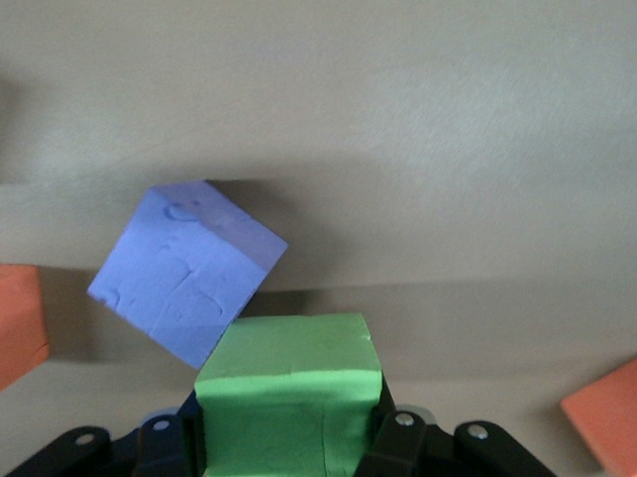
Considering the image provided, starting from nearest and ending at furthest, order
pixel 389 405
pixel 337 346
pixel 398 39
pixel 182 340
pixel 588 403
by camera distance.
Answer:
pixel 389 405 → pixel 337 346 → pixel 182 340 → pixel 398 39 → pixel 588 403

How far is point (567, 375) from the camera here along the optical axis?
0.754 feet

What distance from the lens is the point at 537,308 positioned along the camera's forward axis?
0.223 meters

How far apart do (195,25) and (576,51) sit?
0.646ft

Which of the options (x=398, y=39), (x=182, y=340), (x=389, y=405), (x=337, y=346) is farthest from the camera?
(x=398, y=39)

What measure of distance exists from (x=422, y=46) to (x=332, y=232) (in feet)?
0.353

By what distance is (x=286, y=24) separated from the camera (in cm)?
20.1

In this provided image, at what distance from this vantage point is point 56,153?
8.73 inches

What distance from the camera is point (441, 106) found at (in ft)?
0.672

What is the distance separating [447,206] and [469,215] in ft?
0.044

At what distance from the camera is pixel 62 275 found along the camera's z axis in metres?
0.236

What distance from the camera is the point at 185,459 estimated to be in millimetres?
92

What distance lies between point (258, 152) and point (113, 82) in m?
0.088

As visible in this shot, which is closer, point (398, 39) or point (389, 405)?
point (389, 405)

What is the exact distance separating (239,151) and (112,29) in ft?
0.302

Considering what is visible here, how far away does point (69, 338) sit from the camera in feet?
0.803

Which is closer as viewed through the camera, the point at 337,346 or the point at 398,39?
the point at 337,346

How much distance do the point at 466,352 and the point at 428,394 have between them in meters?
0.036

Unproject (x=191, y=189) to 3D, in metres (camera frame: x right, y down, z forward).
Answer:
(-0.063, -0.025, 0.195)

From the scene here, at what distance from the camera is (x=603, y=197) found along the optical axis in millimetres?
209

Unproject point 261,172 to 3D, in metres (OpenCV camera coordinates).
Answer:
(-0.031, -0.036, 0.217)

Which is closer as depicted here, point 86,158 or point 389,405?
point 389,405

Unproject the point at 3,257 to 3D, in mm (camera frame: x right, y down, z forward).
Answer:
(-191, 12, 236)
